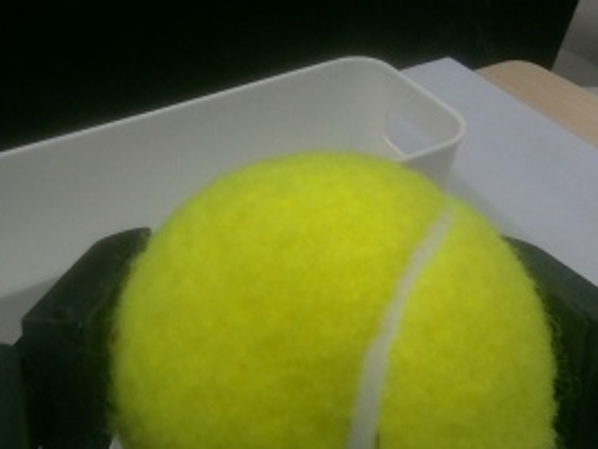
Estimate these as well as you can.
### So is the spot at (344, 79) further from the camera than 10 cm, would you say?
Yes

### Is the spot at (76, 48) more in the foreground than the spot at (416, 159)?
No

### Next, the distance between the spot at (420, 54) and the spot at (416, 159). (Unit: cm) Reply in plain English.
The distance of the spot at (420, 54) from the spot at (416, 159) is about 144.2 cm.

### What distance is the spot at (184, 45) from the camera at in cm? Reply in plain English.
The camera's distance to the spot at (184, 45) comes out to 110.0 cm.

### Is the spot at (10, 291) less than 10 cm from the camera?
No

